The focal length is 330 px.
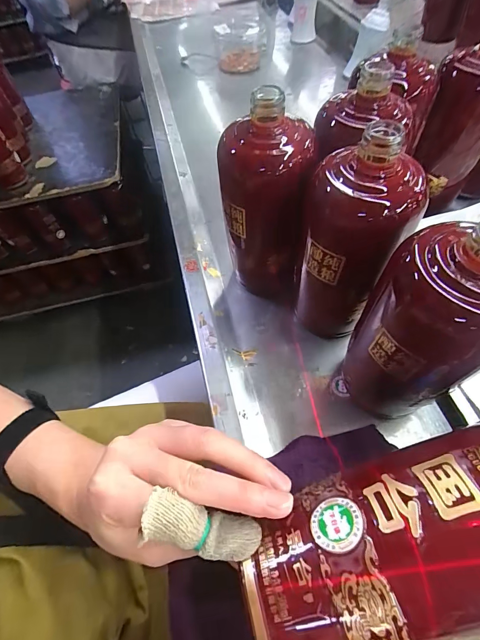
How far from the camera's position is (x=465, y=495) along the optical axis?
14.8 cm

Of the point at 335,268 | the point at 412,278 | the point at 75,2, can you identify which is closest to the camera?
the point at 412,278

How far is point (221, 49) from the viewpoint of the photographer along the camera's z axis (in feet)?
2.548

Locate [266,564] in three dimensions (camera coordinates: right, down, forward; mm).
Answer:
(13, 122, 164)

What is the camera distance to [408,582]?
14.1cm

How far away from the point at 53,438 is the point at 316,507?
0.212 meters

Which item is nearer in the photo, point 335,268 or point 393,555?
point 393,555

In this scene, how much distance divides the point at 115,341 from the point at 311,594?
1.263 metres

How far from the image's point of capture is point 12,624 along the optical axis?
247 millimetres

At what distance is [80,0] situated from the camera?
1158 millimetres

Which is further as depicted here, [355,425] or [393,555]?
[355,425]

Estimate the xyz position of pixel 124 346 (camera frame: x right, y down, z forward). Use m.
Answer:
(-0.456, 0.104, 1.301)

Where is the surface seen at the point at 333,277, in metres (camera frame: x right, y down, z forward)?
(0.074, -0.033, 0.259)

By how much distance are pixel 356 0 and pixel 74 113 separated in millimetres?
879

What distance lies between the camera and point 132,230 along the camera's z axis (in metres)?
1.027

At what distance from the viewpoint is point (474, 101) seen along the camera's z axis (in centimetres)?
32.6

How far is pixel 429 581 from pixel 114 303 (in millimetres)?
1262

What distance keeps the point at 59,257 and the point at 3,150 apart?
31.3 centimetres

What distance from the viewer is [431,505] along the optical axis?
15.1 centimetres

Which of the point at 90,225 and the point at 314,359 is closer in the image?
the point at 314,359

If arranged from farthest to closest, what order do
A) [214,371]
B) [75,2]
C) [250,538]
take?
[75,2] → [214,371] → [250,538]

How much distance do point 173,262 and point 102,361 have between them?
1.638 feet

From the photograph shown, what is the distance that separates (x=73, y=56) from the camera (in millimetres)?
1195
